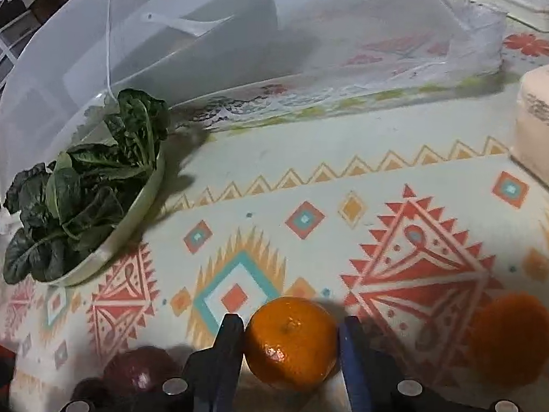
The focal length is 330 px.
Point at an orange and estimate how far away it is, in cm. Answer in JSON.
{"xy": [291, 336], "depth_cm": 11.3}
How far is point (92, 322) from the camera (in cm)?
19.9
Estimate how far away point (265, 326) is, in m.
0.117
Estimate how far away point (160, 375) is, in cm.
12.9
